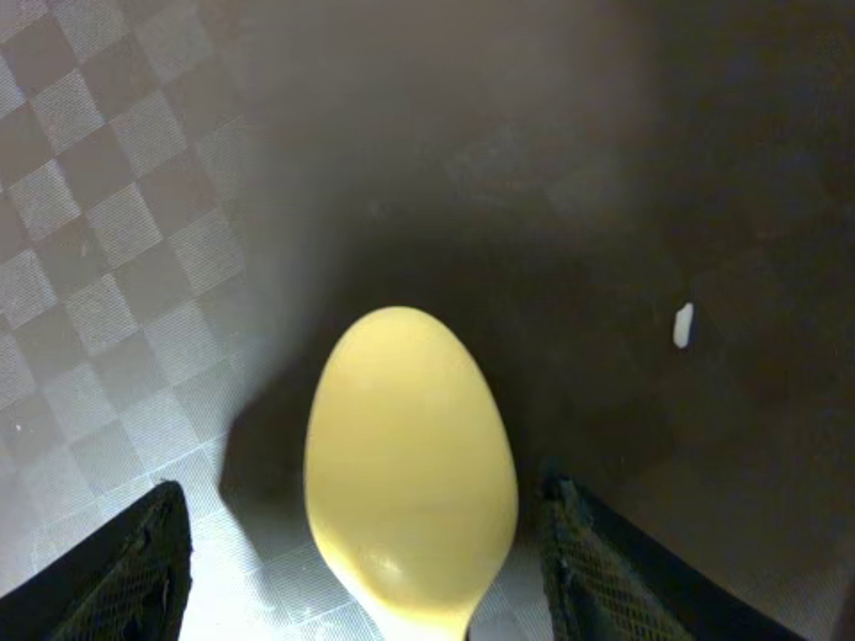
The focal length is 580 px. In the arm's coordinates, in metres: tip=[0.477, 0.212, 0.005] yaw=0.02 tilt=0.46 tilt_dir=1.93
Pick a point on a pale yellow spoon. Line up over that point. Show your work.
Pale yellow spoon: at (412, 474)
Going straight down, the gripper lands at: (351, 529)
Error right in the image ≈ 0.010 m
Error up in the image ≈ 0.010 m
Image right, in the arm's axes = (cos(yaw), sin(yaw)) = (cos(0.02), sin(0.02)) = (1.000, 0.020)
Image up, in the arm's axes = (-sin(yaw), cos(yaw)) = (-0.020, 1.000)
Move = error right × image right + error up × image up = 0.010 × (1.000, 0.020) + 0.010 × (-0.020, 1.000) = (0.010, 0.010) m
Goal = tip + move = (0.477, 0.212) + (0.010, 0.010) = (0.487, 0.222) m
Length of the move = √(0.010² + 0.010²) = 0.014 m
Already lined up (within 0.02 m)? 0.014 < 0.02, so yes
